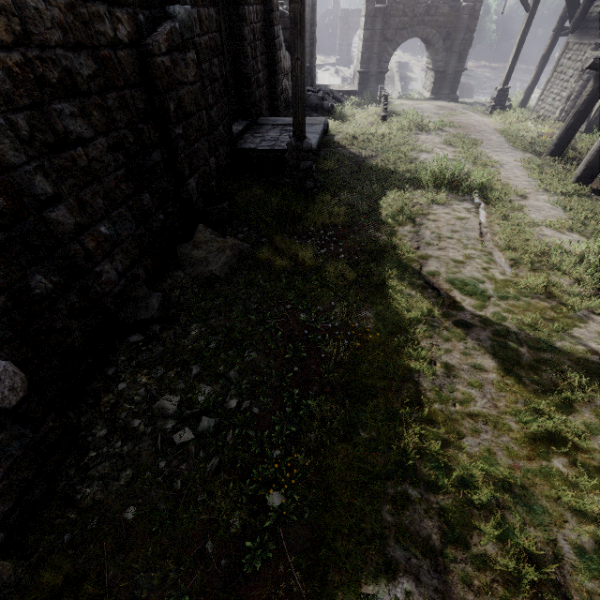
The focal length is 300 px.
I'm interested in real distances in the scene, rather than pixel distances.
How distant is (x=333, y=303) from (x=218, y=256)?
226 centimetres

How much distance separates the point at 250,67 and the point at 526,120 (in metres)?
12.2

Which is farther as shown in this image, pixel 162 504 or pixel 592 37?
pixel 592 37

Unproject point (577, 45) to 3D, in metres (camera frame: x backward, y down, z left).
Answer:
(-13.29, -11.27, -12.31)

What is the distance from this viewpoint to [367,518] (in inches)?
103

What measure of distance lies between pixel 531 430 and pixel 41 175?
558 centimetres

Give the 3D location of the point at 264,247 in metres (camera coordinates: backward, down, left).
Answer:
(-5.48, -0.95, 0.64)

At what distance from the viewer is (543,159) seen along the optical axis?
29.8 ft

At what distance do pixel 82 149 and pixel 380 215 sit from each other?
530 centimetres

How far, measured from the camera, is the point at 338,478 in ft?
9.29

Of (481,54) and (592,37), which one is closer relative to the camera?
(592,37)

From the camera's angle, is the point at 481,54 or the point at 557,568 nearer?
the point at 557,568

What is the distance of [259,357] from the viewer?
13.1ft

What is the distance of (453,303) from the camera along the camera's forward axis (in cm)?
443

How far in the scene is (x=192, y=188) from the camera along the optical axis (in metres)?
5.58

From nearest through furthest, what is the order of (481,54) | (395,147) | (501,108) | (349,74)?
(395,147) → (501,108) → (349,74) → (481,54)

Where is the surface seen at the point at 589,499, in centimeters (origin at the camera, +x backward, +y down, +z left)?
(-267, 177, -257)

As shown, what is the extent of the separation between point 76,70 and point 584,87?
18.2m

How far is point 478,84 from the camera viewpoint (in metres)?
44.3

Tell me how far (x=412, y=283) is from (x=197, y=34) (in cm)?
636

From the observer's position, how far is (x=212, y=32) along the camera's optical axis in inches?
259

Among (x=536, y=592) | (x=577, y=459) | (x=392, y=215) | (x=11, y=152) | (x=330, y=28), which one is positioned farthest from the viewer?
(x=330, y=28)

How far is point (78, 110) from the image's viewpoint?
3355 millimetres
